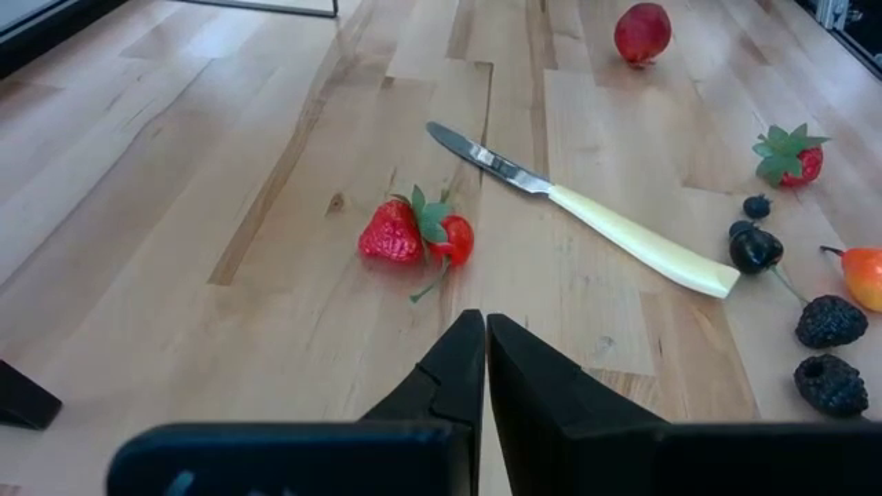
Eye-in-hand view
Taking the top-left corner as the origin, which would have the minimum y pixel coordinate, the red strawberry @ (390, 240) or the small red fruit @ (641, 36)?

the small red fruit

To make the red strawberry @ (390, 240) bump the small red fruit @ (641, 36) by a sideways shove, should the shove go leftward or rightward, as the camera sees it?

rightward

If this photo were flipped horizontally, would the small red fruit @ (641, 36) appear on the right or left side of the gripper?

left

